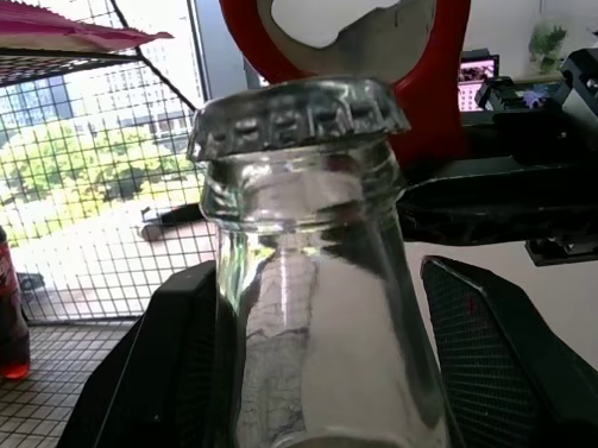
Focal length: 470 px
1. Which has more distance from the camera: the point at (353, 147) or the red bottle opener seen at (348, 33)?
The red bottle opener seen at (348, 33).
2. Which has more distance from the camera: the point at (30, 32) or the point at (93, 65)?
The point at (93, 65).
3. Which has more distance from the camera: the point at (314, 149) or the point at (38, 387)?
The point at (38, 387).
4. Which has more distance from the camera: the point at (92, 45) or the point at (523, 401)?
The point at (92, 45).
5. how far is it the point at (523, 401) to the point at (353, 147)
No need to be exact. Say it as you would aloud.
Four centimetres.
